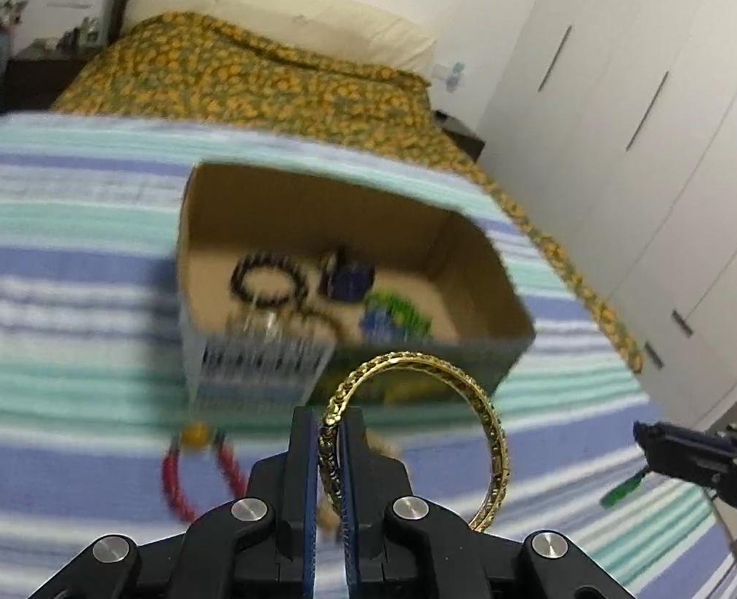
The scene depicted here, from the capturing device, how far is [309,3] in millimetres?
1921

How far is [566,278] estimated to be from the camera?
4.733 feet

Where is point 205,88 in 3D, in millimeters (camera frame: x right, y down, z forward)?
(-655, -880, 1622)

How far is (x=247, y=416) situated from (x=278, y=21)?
219.7 cm

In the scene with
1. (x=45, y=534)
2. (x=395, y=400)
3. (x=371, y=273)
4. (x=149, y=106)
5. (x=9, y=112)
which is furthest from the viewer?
(x=9, y=112)

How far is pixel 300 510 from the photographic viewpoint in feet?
0.26

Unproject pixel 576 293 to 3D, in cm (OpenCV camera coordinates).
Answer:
(70.0, -2.2, 139.3)

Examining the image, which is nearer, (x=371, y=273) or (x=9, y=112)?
(x=371, y=273)

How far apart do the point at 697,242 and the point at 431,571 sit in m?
2.16

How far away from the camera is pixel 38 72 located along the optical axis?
4.951 ft

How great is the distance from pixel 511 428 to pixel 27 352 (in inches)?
16.51

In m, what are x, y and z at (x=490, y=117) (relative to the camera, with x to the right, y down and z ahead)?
(0.859, -1.247, 2.845)

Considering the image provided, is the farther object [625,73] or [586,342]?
[625,73]

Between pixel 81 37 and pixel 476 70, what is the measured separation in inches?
94.66

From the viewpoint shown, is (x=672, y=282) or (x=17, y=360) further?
(x=672, y=282)

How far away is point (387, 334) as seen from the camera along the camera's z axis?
0.41 meters

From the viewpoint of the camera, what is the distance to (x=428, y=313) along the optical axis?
1.574ft

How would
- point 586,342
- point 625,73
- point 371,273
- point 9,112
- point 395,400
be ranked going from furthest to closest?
1. point 625,73
2. point 9,112
3. point 586,342
4. point 371,273
5. point 395,400

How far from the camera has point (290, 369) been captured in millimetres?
291

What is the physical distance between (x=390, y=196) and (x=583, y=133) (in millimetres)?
2236

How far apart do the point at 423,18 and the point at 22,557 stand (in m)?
2.84

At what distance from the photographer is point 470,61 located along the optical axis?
259.0 cm

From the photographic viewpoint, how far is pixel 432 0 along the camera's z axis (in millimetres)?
2211
